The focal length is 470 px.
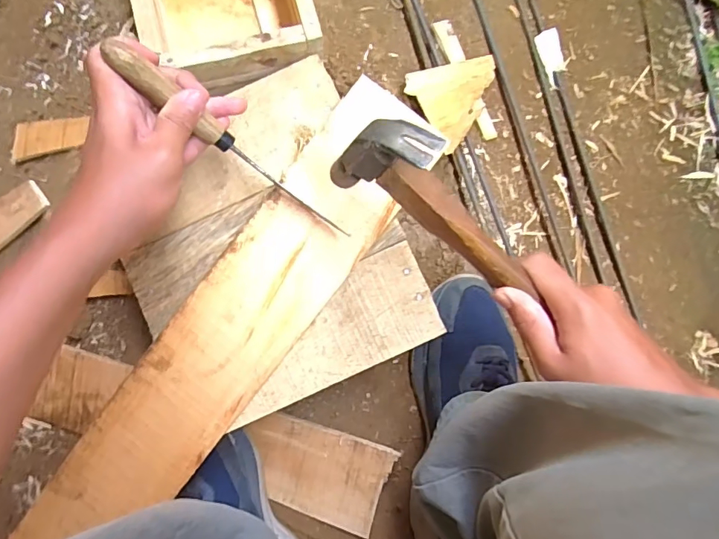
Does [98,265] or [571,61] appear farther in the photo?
[571,61]

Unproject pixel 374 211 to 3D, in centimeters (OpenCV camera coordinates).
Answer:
(1.3, -5.1, 40.9)

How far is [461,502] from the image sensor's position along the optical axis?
37.9 centimetres

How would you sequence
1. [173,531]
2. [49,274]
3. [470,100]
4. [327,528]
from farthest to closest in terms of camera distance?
[470,100] > [327,528] > [173,531] > [49,274]

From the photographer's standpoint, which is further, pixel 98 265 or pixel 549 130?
pixel 549 130

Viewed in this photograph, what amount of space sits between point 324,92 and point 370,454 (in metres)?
0.351

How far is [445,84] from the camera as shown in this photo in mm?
534

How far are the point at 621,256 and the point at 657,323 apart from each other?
9.3 cm

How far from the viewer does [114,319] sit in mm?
527

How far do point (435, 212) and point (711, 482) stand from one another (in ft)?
0.672

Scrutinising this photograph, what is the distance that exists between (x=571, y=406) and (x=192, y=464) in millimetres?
314

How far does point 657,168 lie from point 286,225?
20.17 inches

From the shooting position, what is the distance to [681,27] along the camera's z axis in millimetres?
641

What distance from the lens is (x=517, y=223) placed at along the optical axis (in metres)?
0.590

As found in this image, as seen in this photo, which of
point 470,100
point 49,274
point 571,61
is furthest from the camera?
point 571,61

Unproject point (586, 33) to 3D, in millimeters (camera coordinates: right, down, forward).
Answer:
(299, -311, 623)

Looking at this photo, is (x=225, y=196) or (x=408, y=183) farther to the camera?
(x=225, y=196)

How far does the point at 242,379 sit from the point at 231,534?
118 mm

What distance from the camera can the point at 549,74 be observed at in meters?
0.600

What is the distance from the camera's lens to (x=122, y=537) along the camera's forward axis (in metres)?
0.271

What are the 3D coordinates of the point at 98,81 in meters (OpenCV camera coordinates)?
(-0.165, -0.119, 0.299)

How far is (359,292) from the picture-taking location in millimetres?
414

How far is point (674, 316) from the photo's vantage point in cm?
60.0
